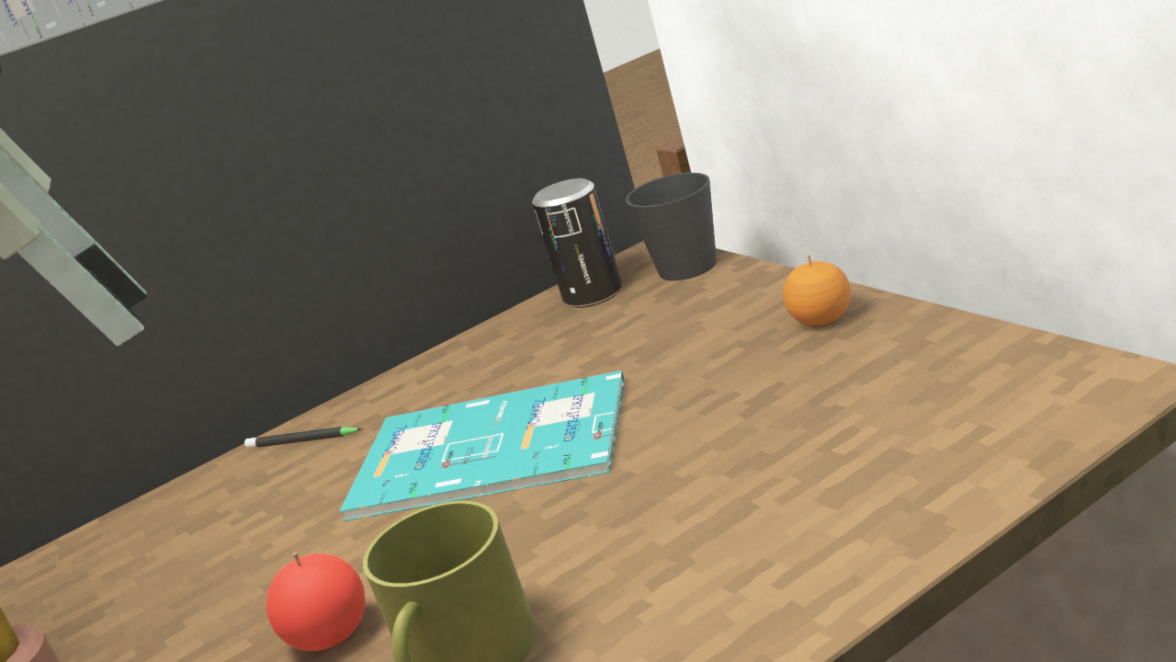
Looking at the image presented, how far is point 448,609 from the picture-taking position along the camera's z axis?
0.766 metres

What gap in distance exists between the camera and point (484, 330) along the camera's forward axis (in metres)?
1.326

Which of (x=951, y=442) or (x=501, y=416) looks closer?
(x=951, y=442)

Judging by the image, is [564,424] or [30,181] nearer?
[30,181]

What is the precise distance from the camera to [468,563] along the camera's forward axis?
2.505 feet

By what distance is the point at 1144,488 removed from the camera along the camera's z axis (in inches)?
43.01

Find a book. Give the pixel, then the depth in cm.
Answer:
(490, 446), 106.3 cm

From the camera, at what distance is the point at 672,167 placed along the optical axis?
89.04 inches

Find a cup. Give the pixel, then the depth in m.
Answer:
[676,223], 1.265 m

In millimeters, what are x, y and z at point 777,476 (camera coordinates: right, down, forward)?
(140, 107, 918)

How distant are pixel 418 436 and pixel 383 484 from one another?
76 mm

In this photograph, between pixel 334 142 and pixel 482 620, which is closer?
pixel 482 620

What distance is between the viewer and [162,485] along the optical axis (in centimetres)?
124.2

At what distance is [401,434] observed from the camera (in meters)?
1.130

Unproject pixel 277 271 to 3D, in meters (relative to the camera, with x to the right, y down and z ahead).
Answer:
(-0.313, -0.060, 1.259)

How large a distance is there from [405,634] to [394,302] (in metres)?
0.635

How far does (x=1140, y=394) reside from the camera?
88.5 cm

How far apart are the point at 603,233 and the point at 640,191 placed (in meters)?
0.073

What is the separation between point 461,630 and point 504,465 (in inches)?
10.35
